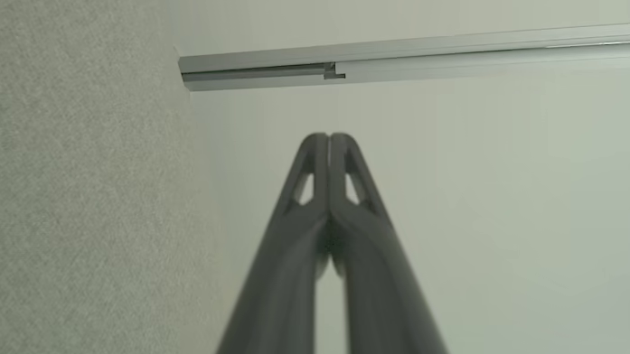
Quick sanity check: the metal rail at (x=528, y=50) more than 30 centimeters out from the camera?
Yes.
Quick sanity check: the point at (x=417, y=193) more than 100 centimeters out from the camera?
No.
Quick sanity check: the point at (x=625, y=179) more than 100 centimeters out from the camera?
No.
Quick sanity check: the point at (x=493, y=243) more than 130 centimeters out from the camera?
No.
